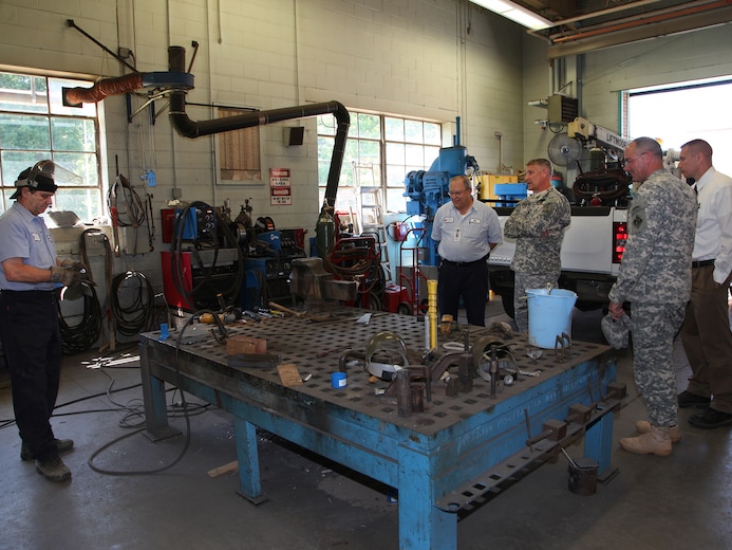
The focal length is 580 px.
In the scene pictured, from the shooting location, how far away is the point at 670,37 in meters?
8.80

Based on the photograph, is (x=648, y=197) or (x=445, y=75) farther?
(x=445, y=75)

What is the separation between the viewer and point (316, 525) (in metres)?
2.32

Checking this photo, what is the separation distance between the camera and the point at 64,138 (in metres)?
5.43

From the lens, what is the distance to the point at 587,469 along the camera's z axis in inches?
96.7

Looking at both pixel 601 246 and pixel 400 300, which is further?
pixel 400 300

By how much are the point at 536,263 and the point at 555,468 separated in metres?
1.48

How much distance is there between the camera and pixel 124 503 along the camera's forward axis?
2.52m

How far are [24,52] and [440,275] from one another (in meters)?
3.97

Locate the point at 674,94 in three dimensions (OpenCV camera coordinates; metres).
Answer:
(4.81, -2.81, 9.02)

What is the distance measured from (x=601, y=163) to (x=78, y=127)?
552 centimetres

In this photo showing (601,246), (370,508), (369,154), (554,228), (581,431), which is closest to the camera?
(581,431)

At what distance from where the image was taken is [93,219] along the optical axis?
563 cm

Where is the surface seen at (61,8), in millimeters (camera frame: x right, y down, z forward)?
(-2648, -2313, 5085)

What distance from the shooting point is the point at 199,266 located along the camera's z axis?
5.52 metres

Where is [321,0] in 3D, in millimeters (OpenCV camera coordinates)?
(-531, -3283, 6969)

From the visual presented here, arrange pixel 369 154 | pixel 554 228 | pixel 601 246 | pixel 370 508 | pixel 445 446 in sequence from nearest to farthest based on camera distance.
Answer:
pixel 445 446, pixel 370 508, pixel 554 228, pixel 601 246, pixel 369 154

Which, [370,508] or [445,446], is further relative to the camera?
[370,508]

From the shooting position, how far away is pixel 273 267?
5.83 meters

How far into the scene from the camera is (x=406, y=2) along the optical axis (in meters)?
8.07

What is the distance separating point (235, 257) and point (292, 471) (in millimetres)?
3322

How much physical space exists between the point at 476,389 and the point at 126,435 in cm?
217

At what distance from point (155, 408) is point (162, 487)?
23.4 inches
